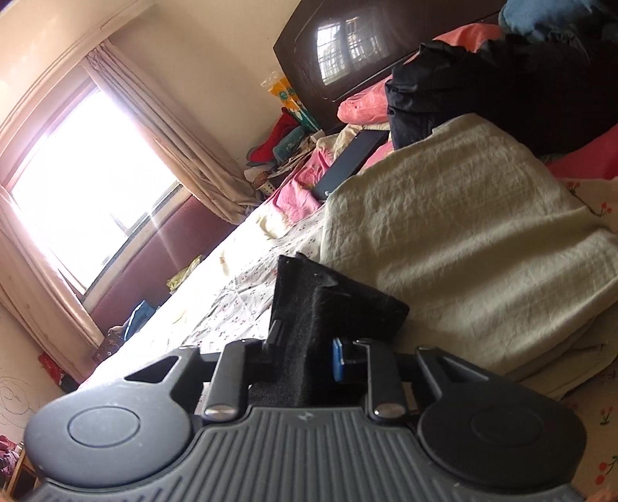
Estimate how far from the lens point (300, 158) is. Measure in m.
Approximately 1.407 meters.
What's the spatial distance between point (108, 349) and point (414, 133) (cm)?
It's about 218.6 centimeters.
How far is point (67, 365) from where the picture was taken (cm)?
Close to 169.7 centimeters.
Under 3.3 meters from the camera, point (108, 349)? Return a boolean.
True
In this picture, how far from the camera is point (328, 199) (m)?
0.261 meters or so.
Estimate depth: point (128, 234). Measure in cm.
Roughly 209.2 centimeters from the viewpoint.
